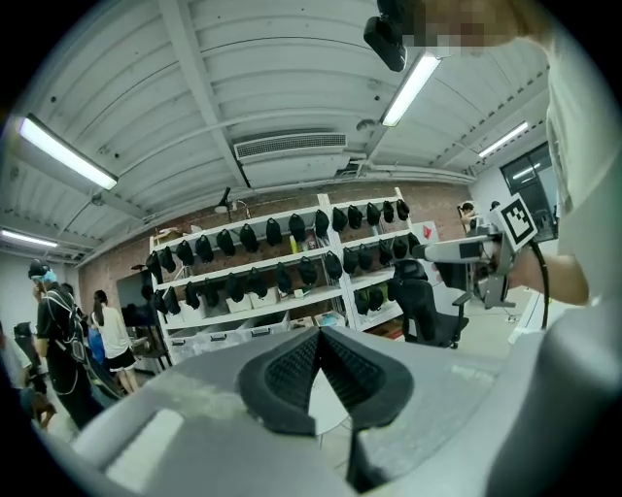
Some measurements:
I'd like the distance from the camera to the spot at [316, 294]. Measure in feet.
4.4

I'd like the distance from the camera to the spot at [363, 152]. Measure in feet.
6.3

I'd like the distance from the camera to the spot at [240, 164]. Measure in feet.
5.1

